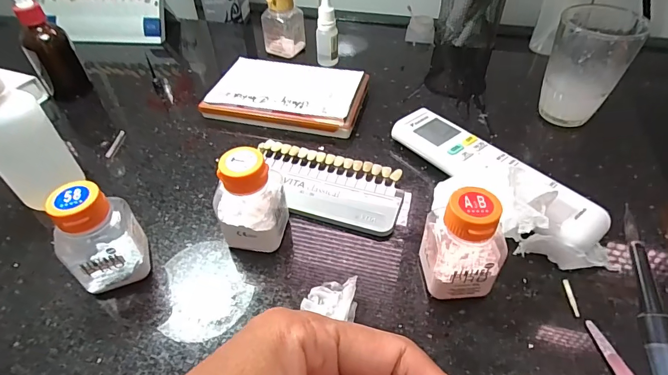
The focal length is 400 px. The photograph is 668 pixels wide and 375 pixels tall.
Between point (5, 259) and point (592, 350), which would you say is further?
point (5, 259)

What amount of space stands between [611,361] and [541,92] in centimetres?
25.5

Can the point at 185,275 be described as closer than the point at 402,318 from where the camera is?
No

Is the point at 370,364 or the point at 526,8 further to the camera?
the point at 526,8

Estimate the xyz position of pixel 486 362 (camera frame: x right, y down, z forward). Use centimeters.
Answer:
(8.9, 10.2, 23.0)

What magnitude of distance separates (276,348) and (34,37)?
1.405 ft

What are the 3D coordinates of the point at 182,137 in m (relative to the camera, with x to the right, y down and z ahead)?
(-0.146, -0.048, 0.381)

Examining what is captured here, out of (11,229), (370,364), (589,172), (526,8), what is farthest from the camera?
(526,8)

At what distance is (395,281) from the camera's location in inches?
10.60

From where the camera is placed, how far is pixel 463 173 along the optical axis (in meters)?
0.317

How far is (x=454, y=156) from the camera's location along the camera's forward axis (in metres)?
0.326

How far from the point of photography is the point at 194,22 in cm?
61.2

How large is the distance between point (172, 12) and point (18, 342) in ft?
1.567

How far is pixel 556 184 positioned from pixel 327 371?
0.810 feet

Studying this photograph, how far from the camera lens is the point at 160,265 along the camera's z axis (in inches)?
11.09

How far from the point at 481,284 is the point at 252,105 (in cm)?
26.3

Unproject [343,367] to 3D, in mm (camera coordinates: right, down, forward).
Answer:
(3, 59, 130)

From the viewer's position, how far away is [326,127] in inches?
14.69

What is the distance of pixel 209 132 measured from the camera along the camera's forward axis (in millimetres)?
386

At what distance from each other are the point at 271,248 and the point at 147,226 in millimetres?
103

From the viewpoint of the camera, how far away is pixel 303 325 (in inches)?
5.10

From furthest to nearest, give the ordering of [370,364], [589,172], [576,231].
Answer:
1. [589,172]
2. [576,231]
3. [370,364]

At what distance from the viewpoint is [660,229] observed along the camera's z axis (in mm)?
292
